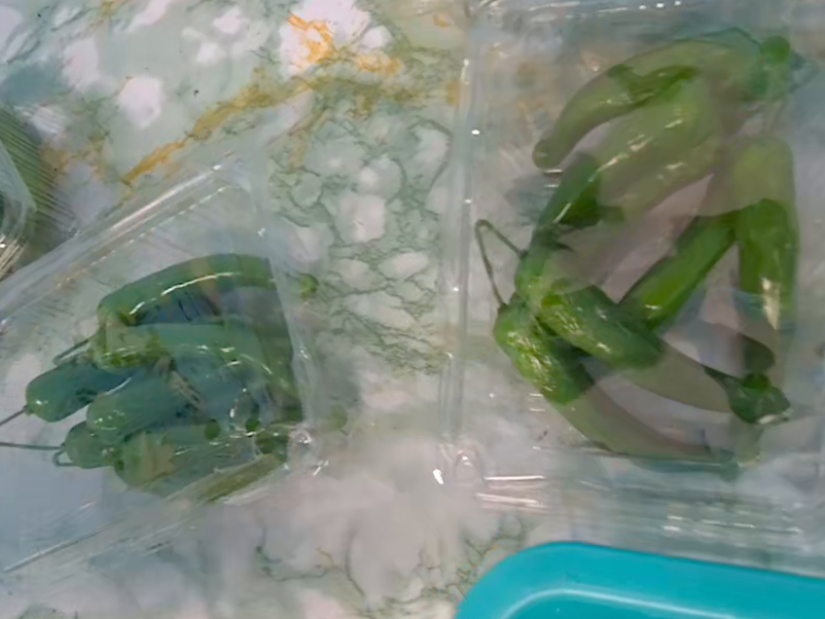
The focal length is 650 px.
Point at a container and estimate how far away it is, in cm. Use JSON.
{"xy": [194, 404], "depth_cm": 29.6}
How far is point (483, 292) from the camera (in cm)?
28.3
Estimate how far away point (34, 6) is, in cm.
38.7
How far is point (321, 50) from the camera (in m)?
0.32
